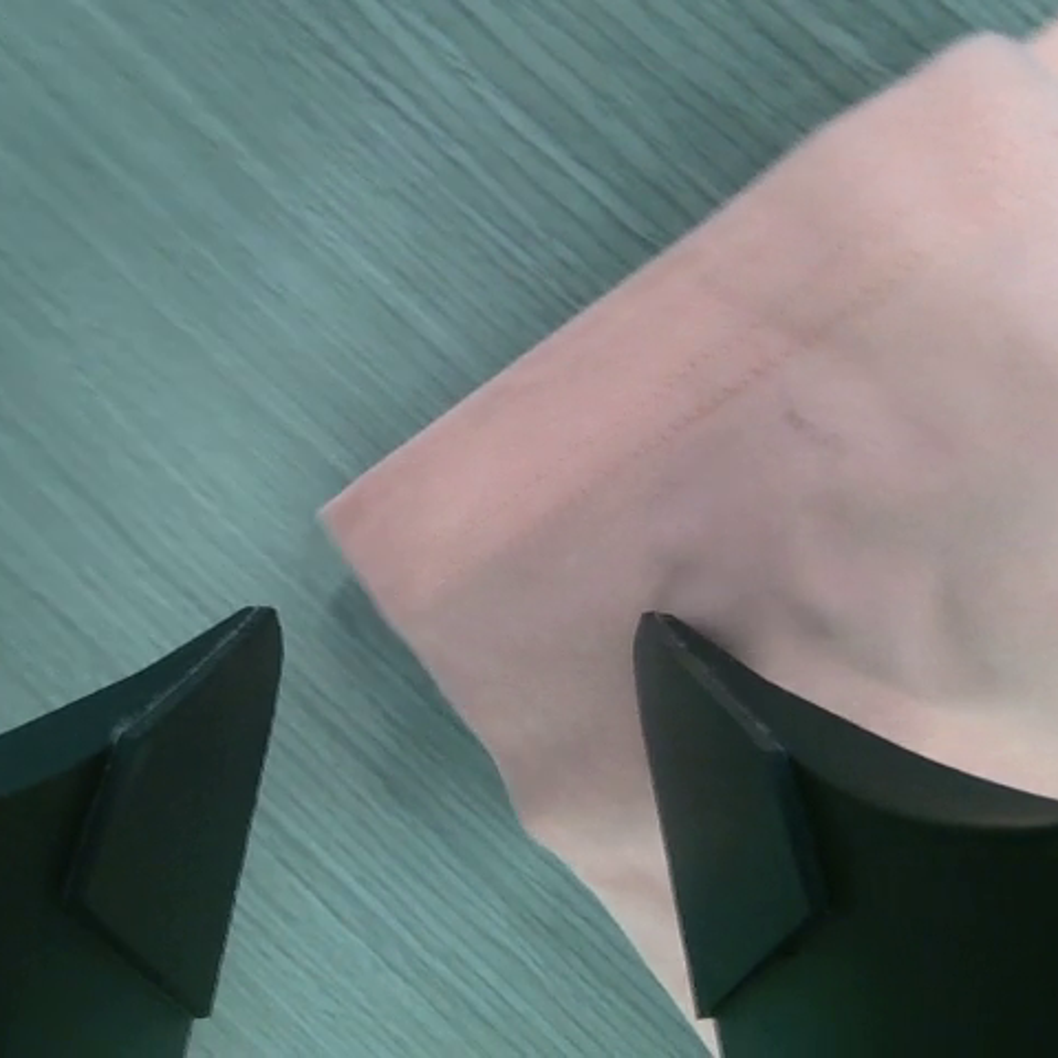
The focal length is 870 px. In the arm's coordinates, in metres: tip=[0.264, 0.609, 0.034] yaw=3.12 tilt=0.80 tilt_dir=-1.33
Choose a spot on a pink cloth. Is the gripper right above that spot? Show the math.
Pink cloth: at (854, 435)
Going straight down, the gripper lands at: (458, 627)
Gap right in the image ~ 0.063 m
Gap up in the image ~ 0.034 m
Image right, in the arm's axes = (cos(yaw), sin(yaw)) = (cos(3.12), sin(3.12)) = (-1.000, 0.022)
Image up, in the arm's axes = (-sin(yaw), cos(yaw)) = (-0.022, -1.000)
Move = gap right * image right + gap up * image up = 0.063 * (-1.000, 0.022) + 0.034 * (-0.022, -1.000) = (-0.064, -0.033) m
Goal = tip + move = (0.264, 0.609) + (-0.064, -0.033) = (0.200, 0.576) m
Distance to move = sqrt((-0.064)**2 + (-0.033)**2) = 0.072 m
Lined up (within 0.02 m)? 0.072 >= 0.02, so no
